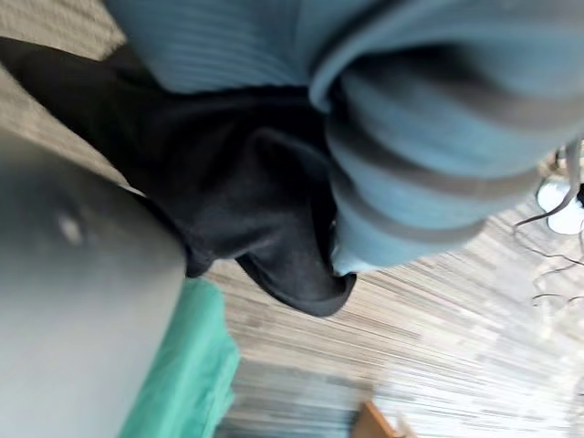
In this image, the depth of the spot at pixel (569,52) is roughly 52 mm.
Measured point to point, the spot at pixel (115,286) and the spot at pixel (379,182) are 130 mm apart.
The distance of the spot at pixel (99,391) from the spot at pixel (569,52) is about 198 mm.
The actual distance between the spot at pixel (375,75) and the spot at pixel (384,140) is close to 15 mm.
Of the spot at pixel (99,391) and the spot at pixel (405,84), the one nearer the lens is the spot at pixel (405,84).
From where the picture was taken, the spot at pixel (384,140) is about 71 mm away.
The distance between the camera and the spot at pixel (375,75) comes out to 65 mm.
